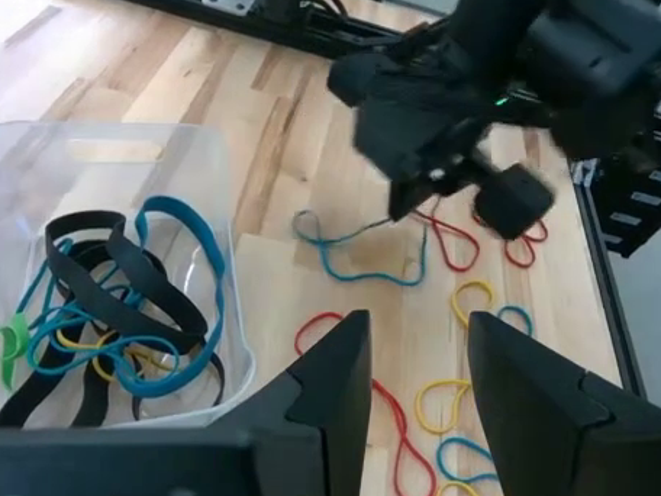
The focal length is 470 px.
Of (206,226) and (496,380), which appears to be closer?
(496,380)

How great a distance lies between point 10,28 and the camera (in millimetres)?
474

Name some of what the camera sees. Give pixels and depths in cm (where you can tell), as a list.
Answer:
- bin (223, 224): 37.8 cm
- blue rubber band (364, 254)

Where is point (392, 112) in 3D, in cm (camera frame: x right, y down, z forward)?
(3.7, -8.0, 27.5)

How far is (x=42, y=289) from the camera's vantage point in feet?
1.043

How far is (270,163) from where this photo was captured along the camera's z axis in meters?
0.429

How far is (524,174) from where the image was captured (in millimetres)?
308

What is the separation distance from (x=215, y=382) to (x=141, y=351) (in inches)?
1.83

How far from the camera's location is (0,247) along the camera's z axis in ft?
1.098

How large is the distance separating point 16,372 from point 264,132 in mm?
272

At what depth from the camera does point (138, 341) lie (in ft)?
0.882

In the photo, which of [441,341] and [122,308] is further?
[441,341]

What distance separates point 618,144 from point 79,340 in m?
0.320

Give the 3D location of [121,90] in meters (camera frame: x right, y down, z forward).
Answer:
(-0.191, -0.145, 0.452)

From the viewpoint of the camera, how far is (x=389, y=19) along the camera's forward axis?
2.033 ft

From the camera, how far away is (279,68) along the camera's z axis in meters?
0.517

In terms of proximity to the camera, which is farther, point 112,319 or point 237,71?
point 237,71

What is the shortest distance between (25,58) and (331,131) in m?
0.282
